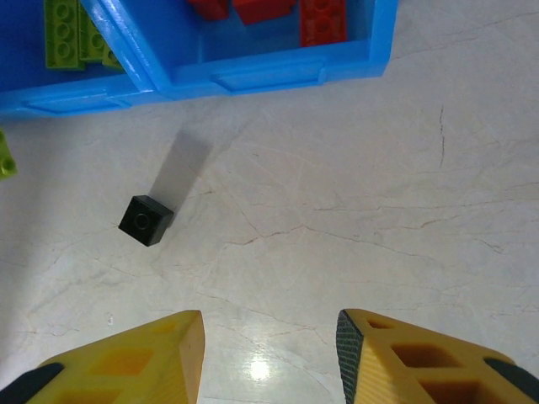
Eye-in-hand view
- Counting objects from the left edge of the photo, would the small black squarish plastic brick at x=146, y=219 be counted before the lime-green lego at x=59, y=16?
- no
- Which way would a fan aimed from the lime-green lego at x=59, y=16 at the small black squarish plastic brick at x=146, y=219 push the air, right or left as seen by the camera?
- right
